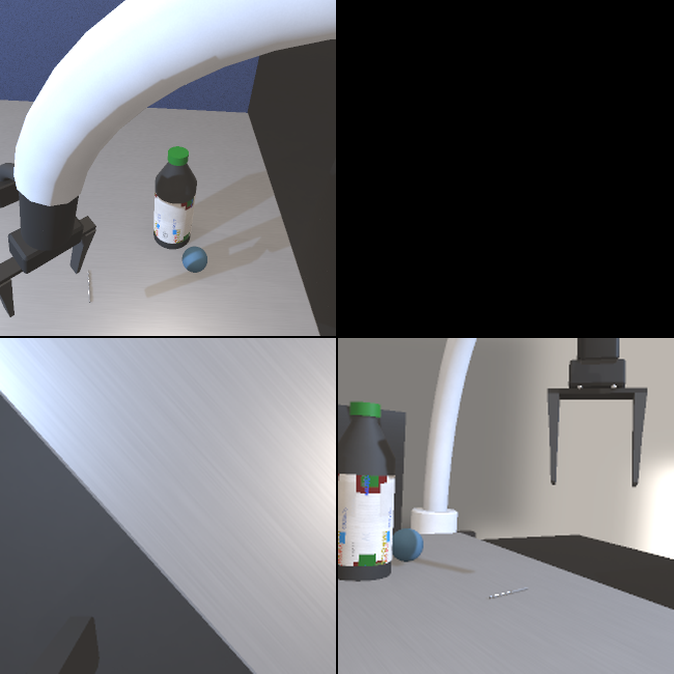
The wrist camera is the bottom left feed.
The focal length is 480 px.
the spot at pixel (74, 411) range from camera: 0.23 m
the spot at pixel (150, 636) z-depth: 1.22 m
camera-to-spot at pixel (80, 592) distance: 1.25 m
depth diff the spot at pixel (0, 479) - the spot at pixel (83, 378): 1.04 m
